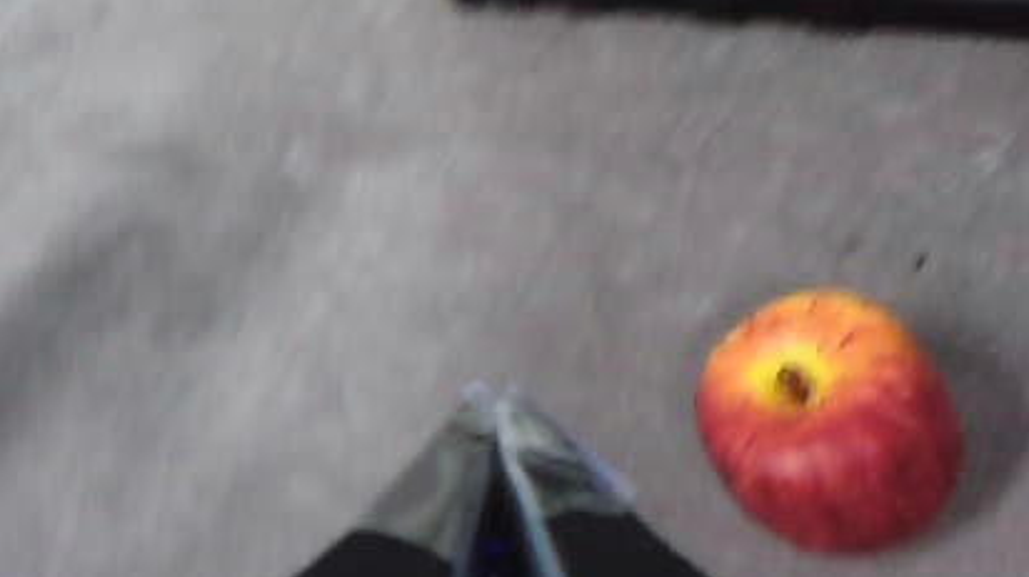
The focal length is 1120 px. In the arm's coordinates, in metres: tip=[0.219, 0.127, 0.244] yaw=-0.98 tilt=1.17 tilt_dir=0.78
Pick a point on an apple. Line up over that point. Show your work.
Apple: at (830, 430)
Spot straight below the gripper: below the picture
Error right in the picture ≈ 0.026 m
Error up in the picture ≈ 0.092 m
Picture right, in the arm's axes = (cos(yaw), sin(yaw)) = (cos(-0.98), sin(-0.98)) = (0.557, -0.830)
Picture up, in the arm's axes = (-sin(yaw), cos(yaw)) = (0.830, 0.557)
Move = error right × picture right + error up × picture up = 0.026 × (0.557, -0.830) + 0.092 × (0.830, 0.557) = (0.091, 0.030) m
Target = tip + move = (0.219, 0.127) + (0.091, 0.030) = (0.310, 0.157) m
Length of the move = √(0.091² + 0.030²) = 0.096 m
Already lined up (within 0.02 m)? 0.096 ≥ 0.02, so no
